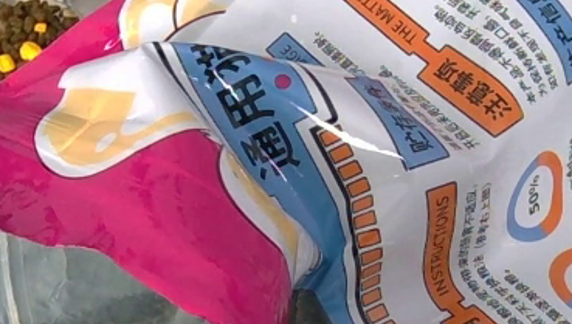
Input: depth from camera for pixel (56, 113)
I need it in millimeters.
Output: ~142 mm.
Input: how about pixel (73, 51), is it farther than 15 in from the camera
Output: No.
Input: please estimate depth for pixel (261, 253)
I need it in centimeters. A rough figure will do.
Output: ~12 cm.
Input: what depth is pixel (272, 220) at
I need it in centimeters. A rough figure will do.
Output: ~13 cm.
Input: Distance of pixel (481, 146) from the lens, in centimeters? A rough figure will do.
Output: ~16 cm.
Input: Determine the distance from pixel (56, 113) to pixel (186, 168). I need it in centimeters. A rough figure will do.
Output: ~4 cm.
